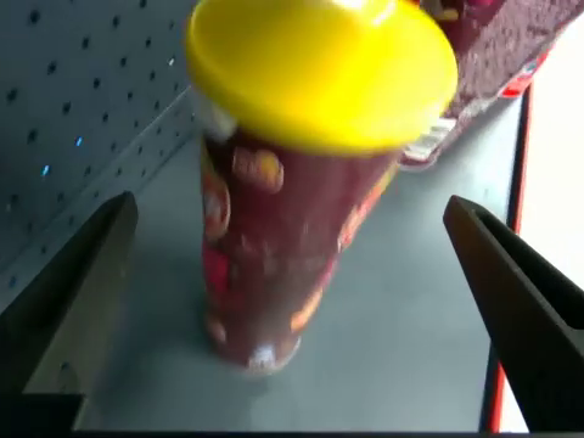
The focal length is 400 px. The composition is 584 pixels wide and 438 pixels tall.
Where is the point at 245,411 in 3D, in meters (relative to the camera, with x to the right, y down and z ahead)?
(-0.029, 0.116, 0.236)

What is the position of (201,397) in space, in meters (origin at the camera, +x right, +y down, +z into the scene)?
(-0.055, 0.108, 0.237)

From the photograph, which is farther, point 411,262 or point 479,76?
point 411,262

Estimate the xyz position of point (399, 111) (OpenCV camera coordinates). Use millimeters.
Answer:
(24, -24, 91)

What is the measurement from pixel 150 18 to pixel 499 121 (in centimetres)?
36.5

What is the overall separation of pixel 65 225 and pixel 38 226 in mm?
23

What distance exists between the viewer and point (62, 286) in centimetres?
8.6

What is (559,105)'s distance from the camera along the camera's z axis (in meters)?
0.488

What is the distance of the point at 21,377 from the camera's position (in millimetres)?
64

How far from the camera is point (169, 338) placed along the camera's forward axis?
25.4 cm

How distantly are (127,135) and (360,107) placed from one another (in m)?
0.229

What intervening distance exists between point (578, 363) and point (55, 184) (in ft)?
0.823

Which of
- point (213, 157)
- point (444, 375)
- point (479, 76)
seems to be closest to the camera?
point (213, 157)

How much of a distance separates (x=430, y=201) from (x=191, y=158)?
0.210 metres

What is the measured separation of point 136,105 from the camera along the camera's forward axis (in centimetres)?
27.1

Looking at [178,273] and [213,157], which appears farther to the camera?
[178,273]

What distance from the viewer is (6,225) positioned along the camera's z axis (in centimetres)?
20.6

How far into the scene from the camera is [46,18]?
181 mm

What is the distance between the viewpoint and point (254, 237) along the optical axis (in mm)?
125

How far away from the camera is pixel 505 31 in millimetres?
198

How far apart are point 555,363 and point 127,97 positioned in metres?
0.263

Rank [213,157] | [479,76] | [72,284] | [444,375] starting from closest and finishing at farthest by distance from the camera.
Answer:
[72,284]
[213,157]
[479,76]
[444,375]

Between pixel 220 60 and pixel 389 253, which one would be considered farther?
pixel 389 253
